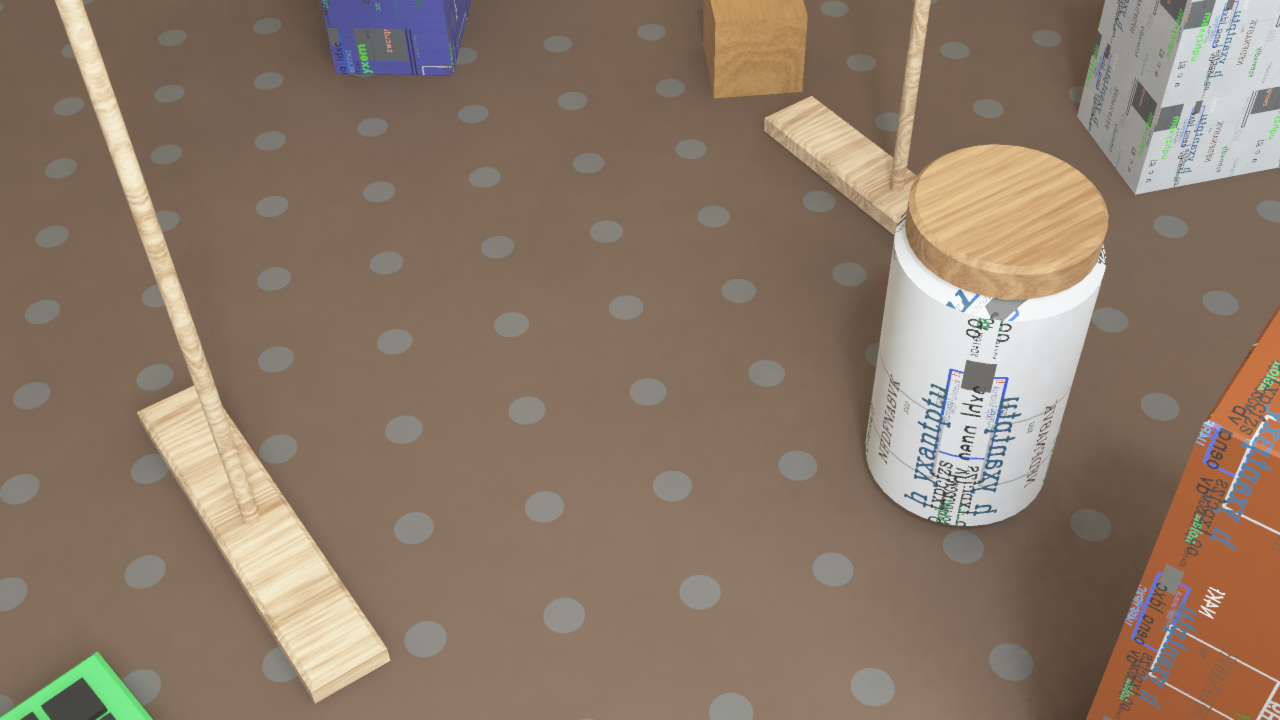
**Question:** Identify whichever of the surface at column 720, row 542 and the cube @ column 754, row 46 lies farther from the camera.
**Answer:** cube @ column 754, row 46

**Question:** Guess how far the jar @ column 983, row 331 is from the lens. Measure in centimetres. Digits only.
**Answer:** 48.5

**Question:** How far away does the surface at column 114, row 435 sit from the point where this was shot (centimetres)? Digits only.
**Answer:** 60.9

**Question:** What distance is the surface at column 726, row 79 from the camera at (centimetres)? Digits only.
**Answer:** 74.8

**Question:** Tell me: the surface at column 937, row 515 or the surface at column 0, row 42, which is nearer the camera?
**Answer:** surface at column 937, row 515

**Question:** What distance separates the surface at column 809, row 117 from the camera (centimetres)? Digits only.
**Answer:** 72.4

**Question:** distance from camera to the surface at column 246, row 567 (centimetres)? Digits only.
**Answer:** 54.7

